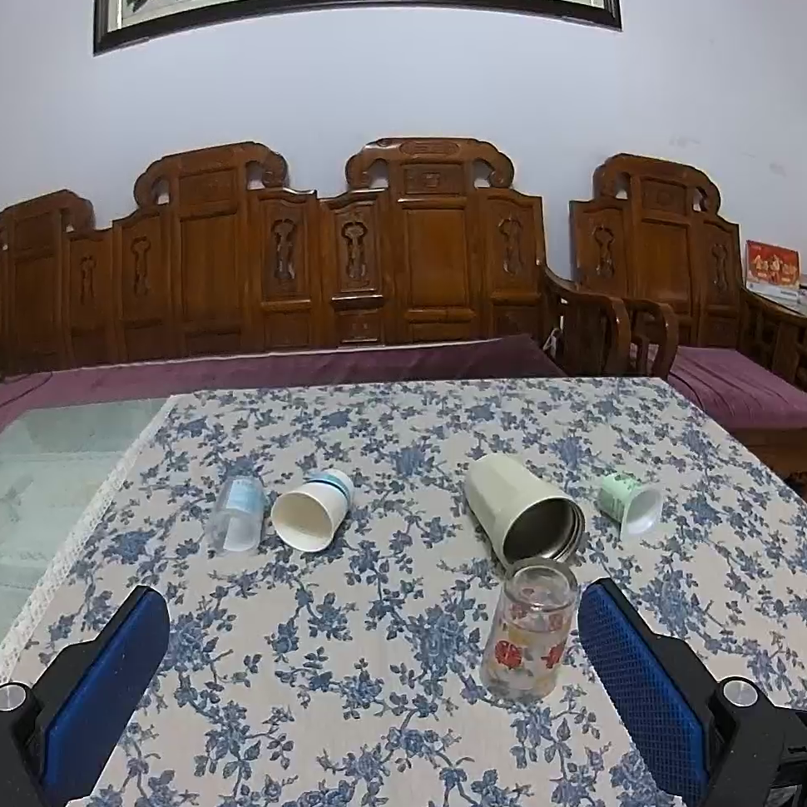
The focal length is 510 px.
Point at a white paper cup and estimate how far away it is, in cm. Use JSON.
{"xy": [312, 511], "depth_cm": 51.6}
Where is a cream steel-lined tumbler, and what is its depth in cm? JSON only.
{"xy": [522, 507], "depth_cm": 44.5}
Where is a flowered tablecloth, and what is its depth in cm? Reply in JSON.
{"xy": [377, 752], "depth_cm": 32.2}
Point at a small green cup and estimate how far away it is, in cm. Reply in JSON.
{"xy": [631, 502], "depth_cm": 50.4}
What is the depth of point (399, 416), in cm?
81.8
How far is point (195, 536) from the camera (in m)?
0.556
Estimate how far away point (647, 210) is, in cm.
142.8
